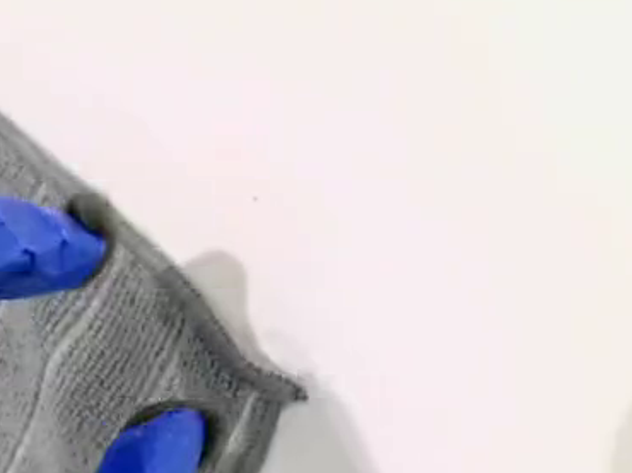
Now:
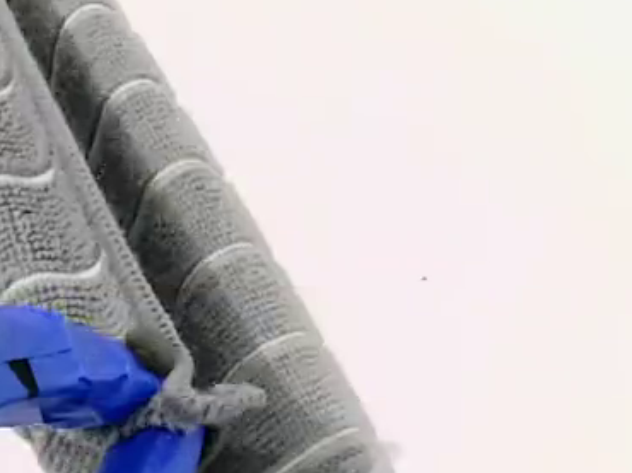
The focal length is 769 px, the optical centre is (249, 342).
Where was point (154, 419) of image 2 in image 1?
moved
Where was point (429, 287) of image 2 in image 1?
out of view
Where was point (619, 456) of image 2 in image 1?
out of view
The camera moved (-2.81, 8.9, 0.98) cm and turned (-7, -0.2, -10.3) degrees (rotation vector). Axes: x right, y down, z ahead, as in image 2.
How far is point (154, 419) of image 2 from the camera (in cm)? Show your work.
In image 1: it moved, so can't triangulate
Estimated depth ≈ 12.8 cm
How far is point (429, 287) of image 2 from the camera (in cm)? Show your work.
In image 1: out of view, so can't triangulate
Estimated depth ≈ 17.0 cm
